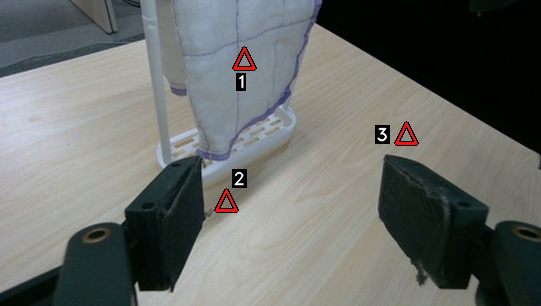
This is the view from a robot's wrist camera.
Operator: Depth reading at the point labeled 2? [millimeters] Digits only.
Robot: 273
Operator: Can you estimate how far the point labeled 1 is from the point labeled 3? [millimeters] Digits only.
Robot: 298
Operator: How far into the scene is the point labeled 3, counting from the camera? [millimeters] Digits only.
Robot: 395
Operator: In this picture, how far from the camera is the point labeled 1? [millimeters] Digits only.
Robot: 189
